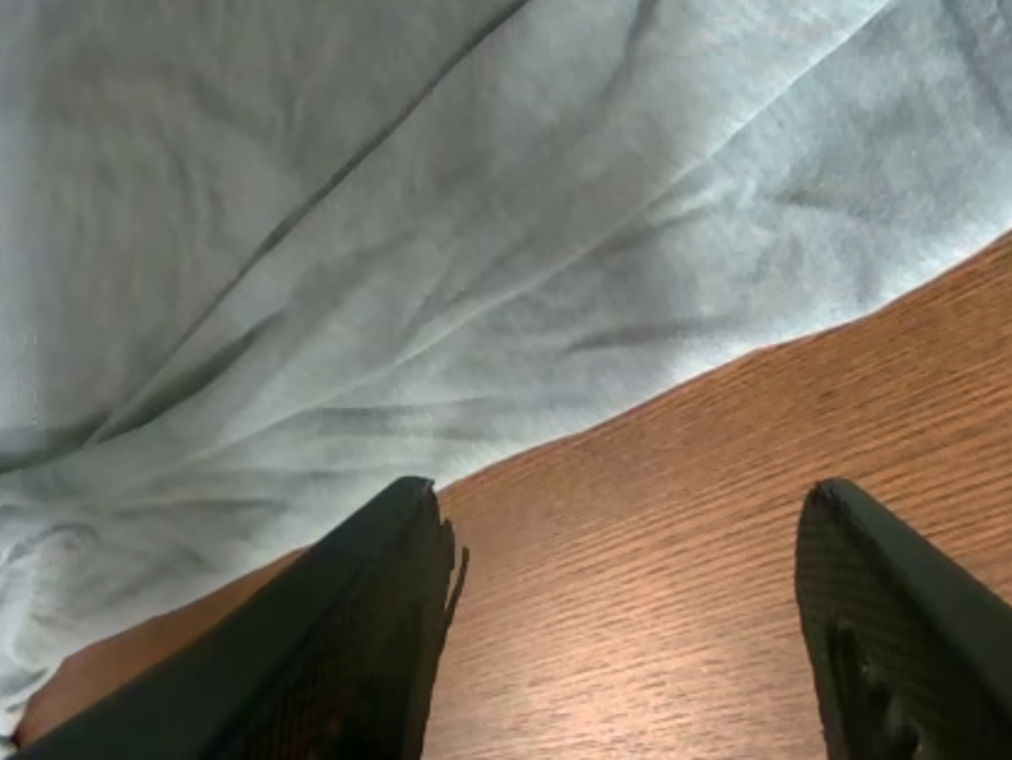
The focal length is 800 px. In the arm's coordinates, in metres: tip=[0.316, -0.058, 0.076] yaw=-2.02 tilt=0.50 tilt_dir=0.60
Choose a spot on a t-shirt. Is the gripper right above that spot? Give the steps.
T-shirt: pixel (458, 145)
Spot straight below the gripper: (796, 429)
Offset right in the image: about -0.081 m
Offset up in the image: about 0.061 m
Image right, in the arm's axes = (cos(yaw), sin(yaw)) = (cos(-2.02), sin(-2.02)) = (-0.434, -0.901)
Image up, in the arm's axes = (-sin(yaw), cos(yaw)) = (0.901, -0.434)
Move = offset right * image right + offset up * image up = -0.081 * (-0.434, -0.901) + 0.061 * (0.901, -0.434) = (0.090, 0.047) m
Goal = tip + move = (0.316, -0.058) + (0.090, 0.047) = (0.406, -0.011) m
Distance to move = sqrt(0.090^2 + 0.047^2) = 0.102 m
Lined up (within 0.02 m)? 0.102 >= 0.02, so no
